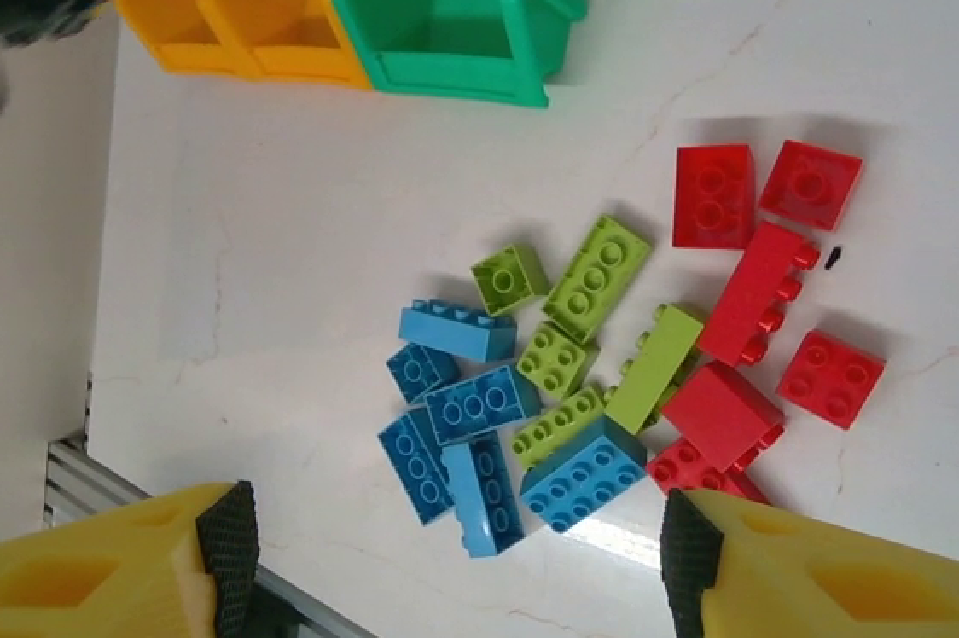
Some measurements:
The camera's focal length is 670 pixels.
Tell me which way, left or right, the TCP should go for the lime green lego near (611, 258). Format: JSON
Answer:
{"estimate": "right"}
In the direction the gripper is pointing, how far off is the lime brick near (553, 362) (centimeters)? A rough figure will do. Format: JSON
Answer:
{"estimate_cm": 23}
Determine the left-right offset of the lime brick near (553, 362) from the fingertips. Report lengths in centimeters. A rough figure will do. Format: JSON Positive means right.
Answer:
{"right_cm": 5}
